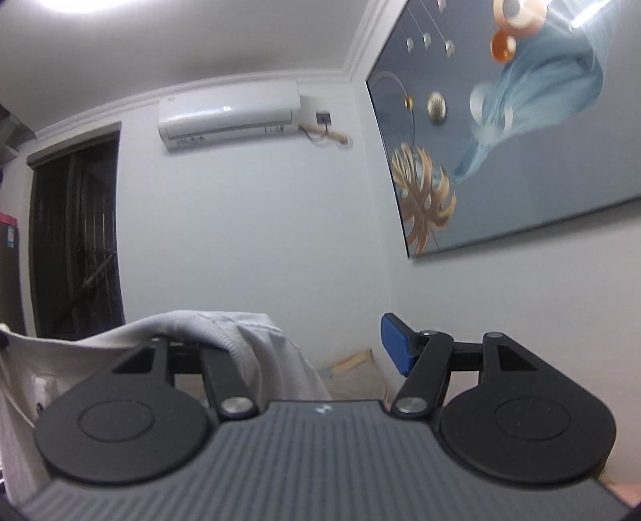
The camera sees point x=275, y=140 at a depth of 168 cm.
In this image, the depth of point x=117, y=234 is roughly 144 cm.
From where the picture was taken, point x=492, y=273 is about 85 cm away.
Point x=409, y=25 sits 94 cm from the camera.
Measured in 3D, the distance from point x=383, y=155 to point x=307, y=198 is 48 cm.
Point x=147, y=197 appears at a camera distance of 150 cm.
